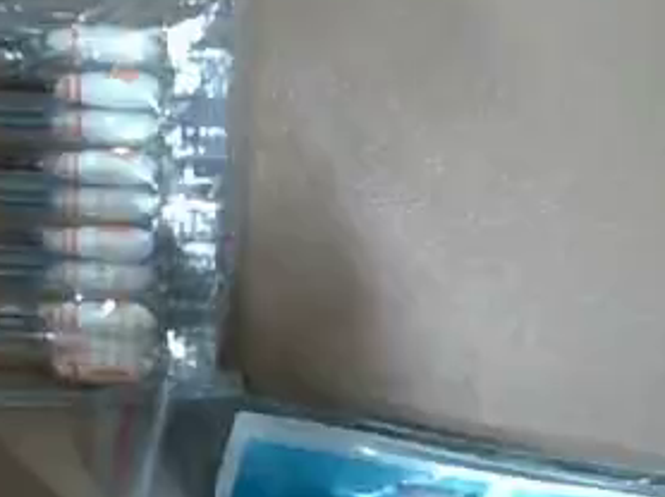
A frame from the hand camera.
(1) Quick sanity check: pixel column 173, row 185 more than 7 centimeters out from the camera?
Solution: Yep.
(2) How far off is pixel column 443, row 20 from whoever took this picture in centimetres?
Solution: 15.0
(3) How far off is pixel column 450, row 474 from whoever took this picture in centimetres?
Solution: 17.0
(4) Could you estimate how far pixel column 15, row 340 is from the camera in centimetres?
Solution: 15.2
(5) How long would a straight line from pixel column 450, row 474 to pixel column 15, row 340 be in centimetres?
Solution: 8.2
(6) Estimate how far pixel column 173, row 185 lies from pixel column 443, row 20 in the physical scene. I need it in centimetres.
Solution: 5.0
